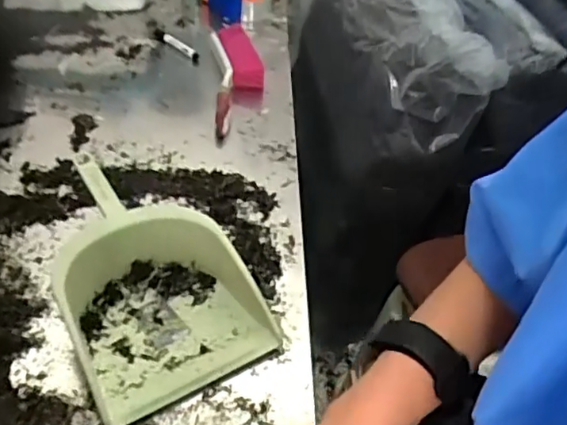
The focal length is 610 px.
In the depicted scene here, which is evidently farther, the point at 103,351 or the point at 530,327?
the point at 103,351

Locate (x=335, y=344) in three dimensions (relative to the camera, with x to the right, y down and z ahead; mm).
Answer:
(133, 341, 1564)

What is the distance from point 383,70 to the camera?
3.778 feet

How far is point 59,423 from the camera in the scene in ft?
2.141

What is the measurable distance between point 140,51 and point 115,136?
314mm

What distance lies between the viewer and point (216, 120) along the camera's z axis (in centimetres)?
105.4

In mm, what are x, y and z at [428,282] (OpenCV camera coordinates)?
(274, 133, 1139)

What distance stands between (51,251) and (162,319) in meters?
0.196

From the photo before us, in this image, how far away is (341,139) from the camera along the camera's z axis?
117.7cm

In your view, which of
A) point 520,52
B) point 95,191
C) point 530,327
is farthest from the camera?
point 520,52

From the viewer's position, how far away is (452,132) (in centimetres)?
113.9

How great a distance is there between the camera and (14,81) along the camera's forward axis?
3.604 feet

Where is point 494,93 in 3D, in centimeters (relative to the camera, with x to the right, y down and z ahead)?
(38.5, -21.8, 109.9)

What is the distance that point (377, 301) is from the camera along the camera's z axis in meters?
1.278

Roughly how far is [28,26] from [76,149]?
1.492 feet

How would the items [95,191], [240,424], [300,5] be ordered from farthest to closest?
[300,5]
[95,191]
[240,424]

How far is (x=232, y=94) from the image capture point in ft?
3.651

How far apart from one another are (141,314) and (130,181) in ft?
0.867

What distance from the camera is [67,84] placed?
1195 millimetres

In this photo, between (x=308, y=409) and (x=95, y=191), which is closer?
(x=308, y=409)

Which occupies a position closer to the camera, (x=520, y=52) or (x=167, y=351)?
(x=167, y=351)

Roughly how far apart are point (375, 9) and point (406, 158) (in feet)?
0.967

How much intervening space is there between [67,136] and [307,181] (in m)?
0.442
